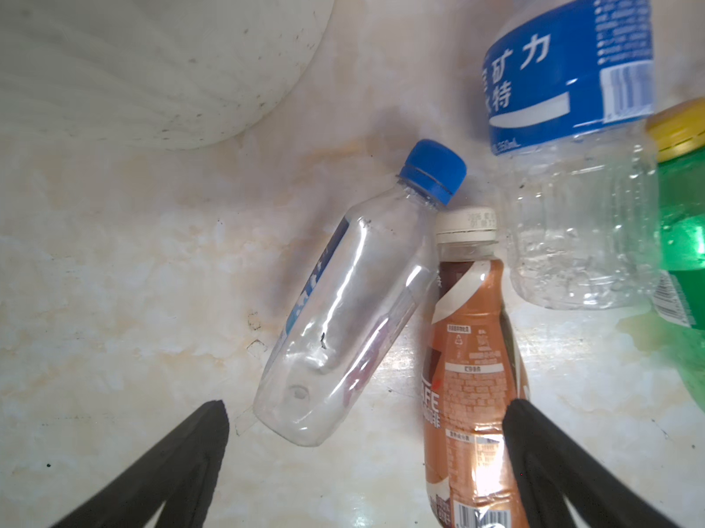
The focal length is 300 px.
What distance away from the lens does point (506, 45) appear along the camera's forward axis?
0.391ft

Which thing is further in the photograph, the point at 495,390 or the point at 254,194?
the point at 254,194

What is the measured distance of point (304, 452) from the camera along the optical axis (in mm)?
230

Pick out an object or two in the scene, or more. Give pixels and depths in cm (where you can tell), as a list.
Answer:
- brown bottle (470,365): 15.0 cm
- clear blue-capped bottle (347,320)

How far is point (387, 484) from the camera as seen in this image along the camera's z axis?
0.228 meters

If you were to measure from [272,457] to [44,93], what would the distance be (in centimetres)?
23.8

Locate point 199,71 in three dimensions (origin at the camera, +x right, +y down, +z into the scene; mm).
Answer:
(-58, -69, 112)

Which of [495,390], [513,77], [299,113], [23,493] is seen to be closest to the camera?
[513,77]

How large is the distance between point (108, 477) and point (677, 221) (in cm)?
41.6

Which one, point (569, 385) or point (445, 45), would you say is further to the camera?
point (569, 385)

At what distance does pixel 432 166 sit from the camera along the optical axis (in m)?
0.141

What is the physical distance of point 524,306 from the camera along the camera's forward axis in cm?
19.0

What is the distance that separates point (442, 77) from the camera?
167 millimetres

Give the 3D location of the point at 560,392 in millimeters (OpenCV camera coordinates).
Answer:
(141, 81, 198)

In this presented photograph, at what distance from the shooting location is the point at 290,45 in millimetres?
143

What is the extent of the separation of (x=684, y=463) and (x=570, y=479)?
238mm

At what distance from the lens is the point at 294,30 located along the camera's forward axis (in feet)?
0.453

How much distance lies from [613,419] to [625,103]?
0.194 m
